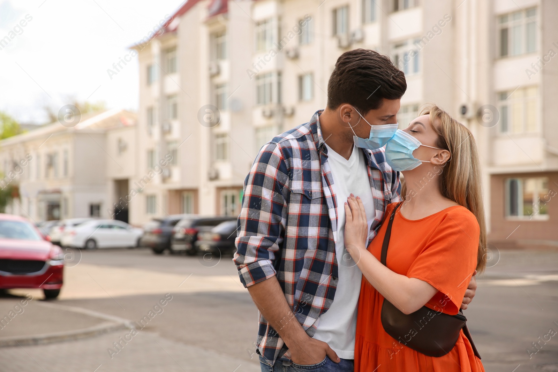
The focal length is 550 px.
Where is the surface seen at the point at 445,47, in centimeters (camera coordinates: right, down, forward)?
(760, -631, 2508)

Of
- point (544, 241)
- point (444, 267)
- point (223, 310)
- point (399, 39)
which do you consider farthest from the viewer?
point (399, 39)

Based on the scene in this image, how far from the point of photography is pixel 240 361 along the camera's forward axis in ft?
20.5

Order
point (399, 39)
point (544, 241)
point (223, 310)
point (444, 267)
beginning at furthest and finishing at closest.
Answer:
point (399, 39), point (544, 241), point (223, 310), point (444, 267)

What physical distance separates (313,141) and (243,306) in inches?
320

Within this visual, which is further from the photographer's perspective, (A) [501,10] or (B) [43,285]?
(A) [501,10]

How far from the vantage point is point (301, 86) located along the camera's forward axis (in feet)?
103

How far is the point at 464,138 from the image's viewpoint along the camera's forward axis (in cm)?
258

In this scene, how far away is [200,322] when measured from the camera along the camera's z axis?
8.70 meters

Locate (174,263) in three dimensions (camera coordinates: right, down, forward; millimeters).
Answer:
(-3968, 2955, 20906)

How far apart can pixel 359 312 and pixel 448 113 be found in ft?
3.49

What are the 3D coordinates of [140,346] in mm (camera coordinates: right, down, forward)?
(-1742, 2017, 6934)

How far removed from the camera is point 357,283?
2.54 m

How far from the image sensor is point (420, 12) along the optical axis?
25.3 meters

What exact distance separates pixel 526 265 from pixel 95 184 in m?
42.2

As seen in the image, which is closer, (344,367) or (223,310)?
(344,367)

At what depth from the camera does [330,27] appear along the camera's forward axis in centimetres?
2928

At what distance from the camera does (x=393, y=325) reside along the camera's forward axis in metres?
2.39

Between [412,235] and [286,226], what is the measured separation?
1.94 feet

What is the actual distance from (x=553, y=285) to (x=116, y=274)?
1208 centimetres

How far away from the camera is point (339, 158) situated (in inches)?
102

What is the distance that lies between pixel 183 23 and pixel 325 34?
14.2 meters
